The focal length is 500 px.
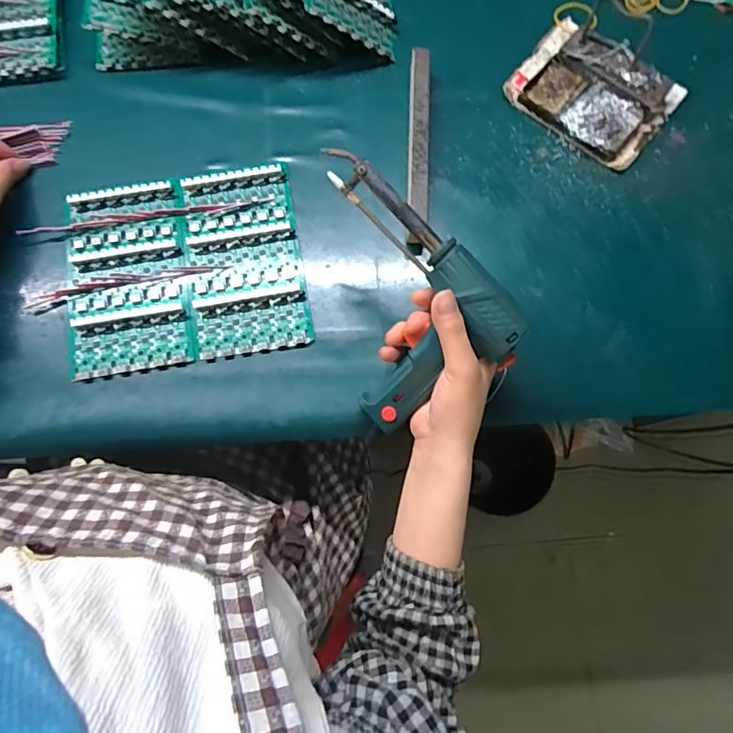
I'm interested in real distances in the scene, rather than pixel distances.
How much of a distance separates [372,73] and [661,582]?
3.466 feet

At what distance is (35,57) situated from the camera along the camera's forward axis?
0.50m

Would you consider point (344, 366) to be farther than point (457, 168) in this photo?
No

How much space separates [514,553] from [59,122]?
1050mm

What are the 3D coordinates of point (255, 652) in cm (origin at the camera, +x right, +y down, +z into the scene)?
(-4.9, 12.7, 22.1)

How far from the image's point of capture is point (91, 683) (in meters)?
0.19

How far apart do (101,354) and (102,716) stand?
0.32m

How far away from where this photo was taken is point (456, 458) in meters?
0.37

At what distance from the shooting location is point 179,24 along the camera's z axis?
0.48m

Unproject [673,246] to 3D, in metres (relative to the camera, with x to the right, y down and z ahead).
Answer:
(0.283, -0.111, 0.458)

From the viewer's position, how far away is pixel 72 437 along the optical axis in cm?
41.4

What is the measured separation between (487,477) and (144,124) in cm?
84.4

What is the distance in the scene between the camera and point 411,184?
457 mm

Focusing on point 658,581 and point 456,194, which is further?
point 658,581

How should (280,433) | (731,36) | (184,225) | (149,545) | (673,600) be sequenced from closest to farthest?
(149,545), (280,433), (184,225), (731,36), (673,600)

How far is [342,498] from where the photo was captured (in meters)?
0.53

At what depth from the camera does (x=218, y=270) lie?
1.493ft

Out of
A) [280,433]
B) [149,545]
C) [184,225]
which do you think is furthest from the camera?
[184,225]

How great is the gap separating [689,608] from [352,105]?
3.571 ft

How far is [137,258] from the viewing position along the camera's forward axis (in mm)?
456

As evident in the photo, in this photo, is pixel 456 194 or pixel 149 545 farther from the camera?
pixel 456 194

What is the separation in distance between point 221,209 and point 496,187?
266mm

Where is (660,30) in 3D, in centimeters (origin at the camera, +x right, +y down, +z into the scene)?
(30.6, -34.9, 51.7)
